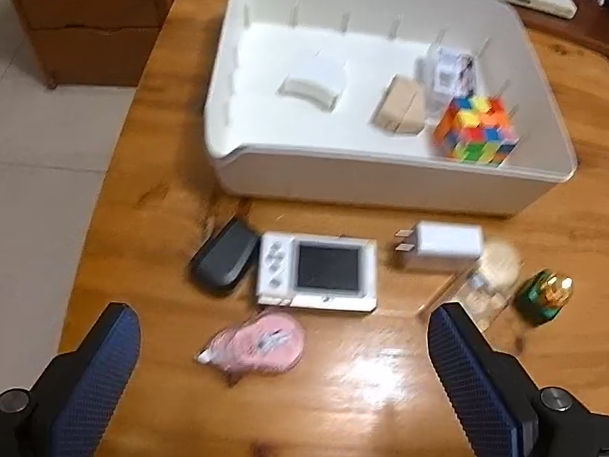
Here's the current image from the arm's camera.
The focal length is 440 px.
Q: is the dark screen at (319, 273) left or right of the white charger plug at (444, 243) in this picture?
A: left
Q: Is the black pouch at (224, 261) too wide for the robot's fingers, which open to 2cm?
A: yep
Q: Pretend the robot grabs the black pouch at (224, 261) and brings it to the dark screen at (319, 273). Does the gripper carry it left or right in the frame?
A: right
